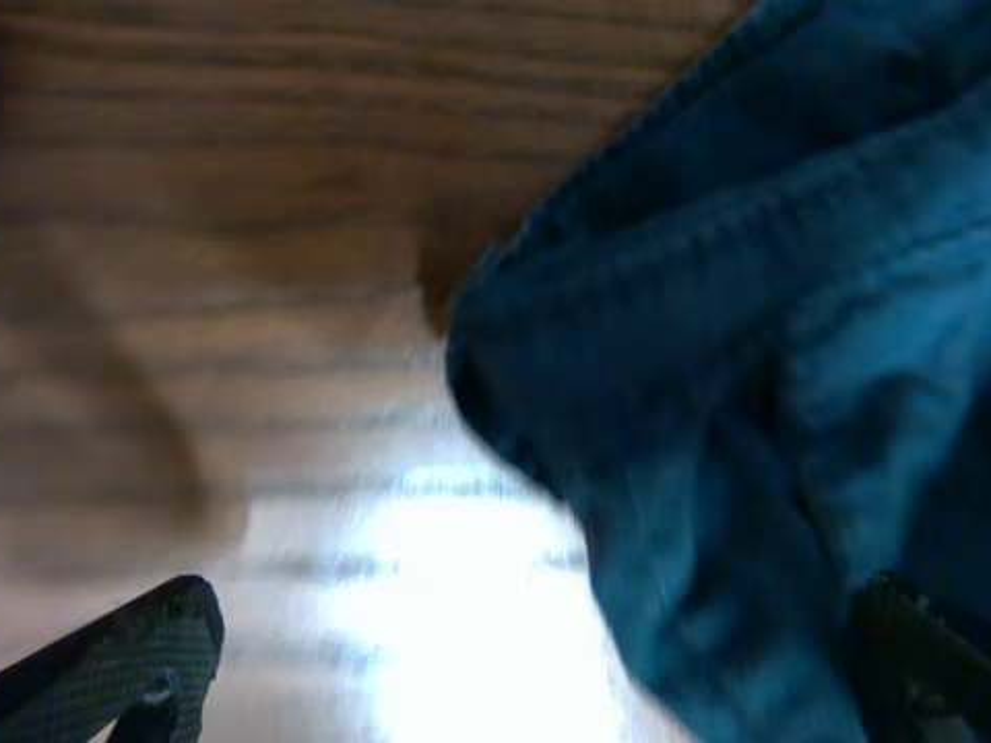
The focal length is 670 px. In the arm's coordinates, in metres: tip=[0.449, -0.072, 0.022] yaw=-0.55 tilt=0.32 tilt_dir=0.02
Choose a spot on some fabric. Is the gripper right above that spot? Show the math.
Fabric: at (824, 329)
Going straight down, the gripper lands at: (493, 522)
Offset right in the picture ~ 0.049 m
Offset up in the picture ~ 0.036 m
Picture right, in the arm's axes = (cos(yaw), sin(yaw)) = (cos(-0.55), sin(-0.55)) = (0.853, -0.523)
Picture up, in the arm's axes = (-sin(yaw), cos(yaw)) = (0.523, 0.853)
Move = offset right * picture right + offset up * picture up = 0.049 * (0.853, -0.523) + 0.036 * (0.523, 0.853) = (0.061, 0.005) m
Target = tip + move = (0.449, -0.072) + (0.061, 0.005) = (0.510, -0.067) m
Distance to move = sqrt(0.061**2 + 0.005**2) = 0.061 m
Lined up (within 0.02 m)? 0.061 >= 0.02, so no
